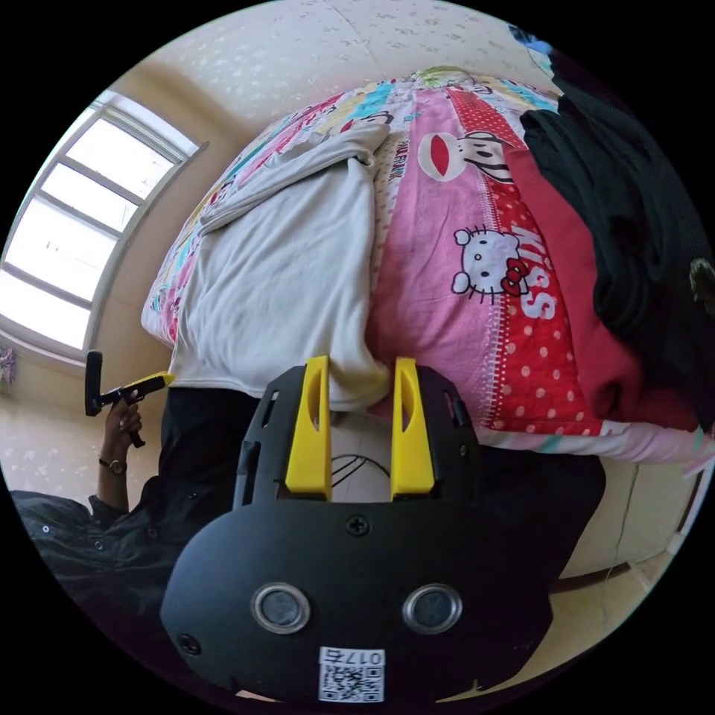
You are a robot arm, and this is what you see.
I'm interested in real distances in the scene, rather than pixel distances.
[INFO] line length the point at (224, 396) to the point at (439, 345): 20.2 inches
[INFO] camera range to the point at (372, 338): 9.2 inches
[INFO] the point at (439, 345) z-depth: 8.0 inches
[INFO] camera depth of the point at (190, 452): 15.2 inches
